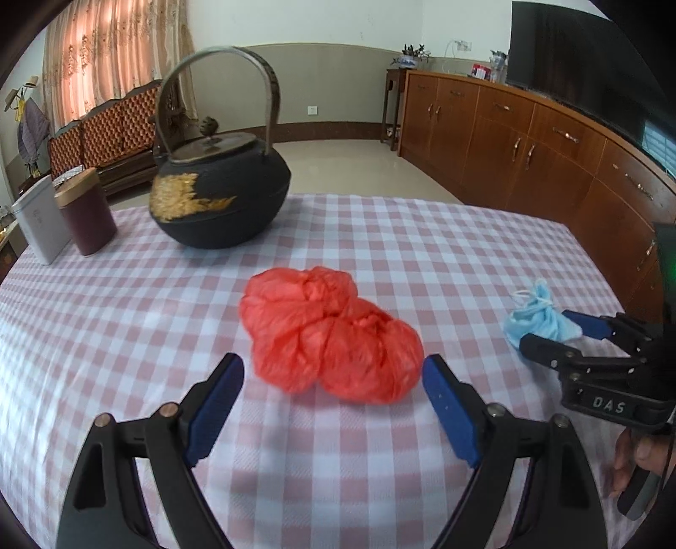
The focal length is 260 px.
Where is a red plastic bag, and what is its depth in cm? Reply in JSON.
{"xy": [308, 324], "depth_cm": 12.5}
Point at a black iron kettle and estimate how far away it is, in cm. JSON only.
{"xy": [222, 187], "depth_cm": 17.8}
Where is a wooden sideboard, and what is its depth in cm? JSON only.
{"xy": [503, 147], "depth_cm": 90.5}
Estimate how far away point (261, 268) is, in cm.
21.8
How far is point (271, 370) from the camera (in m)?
0.123
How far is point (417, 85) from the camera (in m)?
1.346
